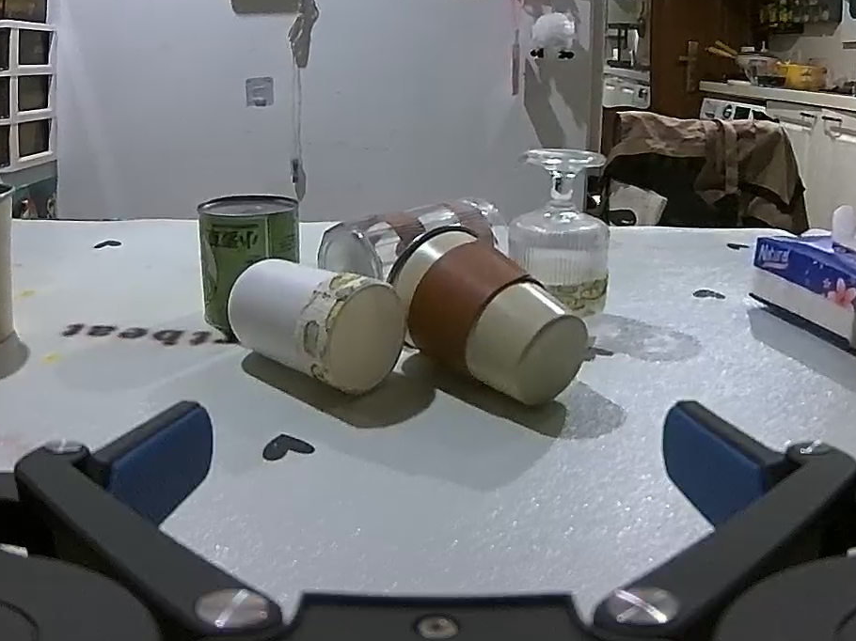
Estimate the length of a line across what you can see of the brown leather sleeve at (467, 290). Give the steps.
Real size: about 7.1 cm
Edges: (421, 352), (497, 251)
Apparent size = sqrt((497 - 421)^2 + (352 - 251)^2) = 126 px
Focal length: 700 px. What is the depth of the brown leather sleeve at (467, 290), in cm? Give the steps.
Depth = focal length * real size / apparent size = 700 * 7.1 / 126 = 39.4 cm
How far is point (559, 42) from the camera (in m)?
1.272
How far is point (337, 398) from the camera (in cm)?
37.0
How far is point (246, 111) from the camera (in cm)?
132.4
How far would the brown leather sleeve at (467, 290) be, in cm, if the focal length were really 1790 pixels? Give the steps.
Depth = focal length * real size / apparent size = 1790 * 7.1 / 126 = 100.9 cm
